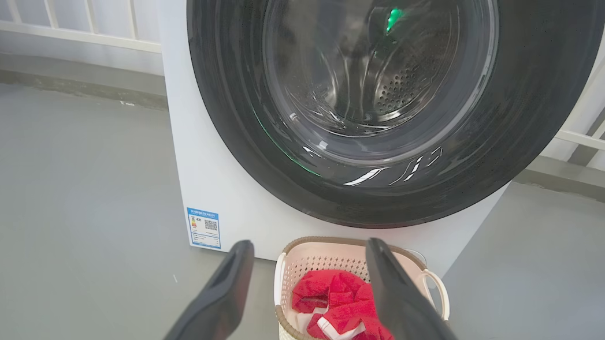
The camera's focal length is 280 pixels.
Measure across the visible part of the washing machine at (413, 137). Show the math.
True size: about 55.3 cm
Edge pixels: (173, 137), (552, 137)
Size in pixels = 552 - 173 = 379 px
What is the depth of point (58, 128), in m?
0.929
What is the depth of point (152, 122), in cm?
106.5
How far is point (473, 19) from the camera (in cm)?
33.7
